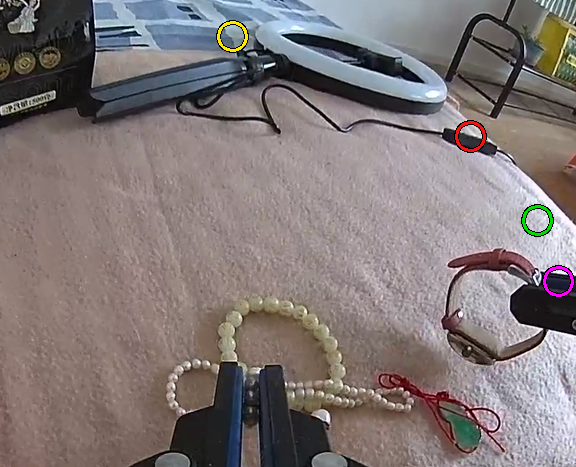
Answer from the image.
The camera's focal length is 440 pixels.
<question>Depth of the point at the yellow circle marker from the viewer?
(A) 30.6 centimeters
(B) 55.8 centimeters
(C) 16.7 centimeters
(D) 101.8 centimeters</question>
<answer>B</answer>
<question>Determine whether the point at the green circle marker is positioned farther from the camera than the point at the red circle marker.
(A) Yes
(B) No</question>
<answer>B</answer>
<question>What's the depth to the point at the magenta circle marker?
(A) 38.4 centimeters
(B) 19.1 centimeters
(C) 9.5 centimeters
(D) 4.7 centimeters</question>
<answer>B</answer>
